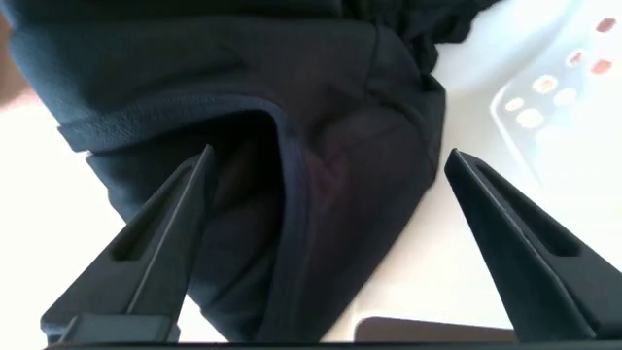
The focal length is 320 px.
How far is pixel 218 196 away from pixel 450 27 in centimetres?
31.8

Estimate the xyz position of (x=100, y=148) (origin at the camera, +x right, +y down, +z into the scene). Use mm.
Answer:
(-80, -11, 118)

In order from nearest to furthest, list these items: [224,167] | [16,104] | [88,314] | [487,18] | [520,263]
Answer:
1. [88,314]
2. [520,263]
3. [224,167]
4. [487,18]
5. [16,104]

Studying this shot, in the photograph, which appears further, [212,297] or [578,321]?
[212,297]

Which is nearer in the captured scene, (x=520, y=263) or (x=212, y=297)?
(x=520, y=263)

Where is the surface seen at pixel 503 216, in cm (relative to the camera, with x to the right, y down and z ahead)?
(6.6, 1.3, 10.7)

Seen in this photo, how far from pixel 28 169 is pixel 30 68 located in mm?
649

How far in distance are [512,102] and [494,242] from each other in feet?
0.84

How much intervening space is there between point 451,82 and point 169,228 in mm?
346

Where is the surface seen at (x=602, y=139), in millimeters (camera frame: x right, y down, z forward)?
(214, -28, 229)

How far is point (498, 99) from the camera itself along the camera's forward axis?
322 millimetres

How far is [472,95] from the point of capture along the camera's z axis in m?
0.34

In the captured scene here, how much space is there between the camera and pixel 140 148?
0.403 feet

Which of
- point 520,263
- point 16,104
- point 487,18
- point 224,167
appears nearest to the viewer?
point 520,263

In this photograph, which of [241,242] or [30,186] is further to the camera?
[30,186]

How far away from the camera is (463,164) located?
0.14 metres

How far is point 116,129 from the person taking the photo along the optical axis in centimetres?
11.3

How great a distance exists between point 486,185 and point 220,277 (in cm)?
11.9

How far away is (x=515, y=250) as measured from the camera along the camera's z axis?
0.10 m

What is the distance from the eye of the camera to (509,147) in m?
0.27

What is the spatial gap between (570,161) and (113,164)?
291mm

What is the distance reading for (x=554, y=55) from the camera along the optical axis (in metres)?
0.31

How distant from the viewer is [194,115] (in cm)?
12.1
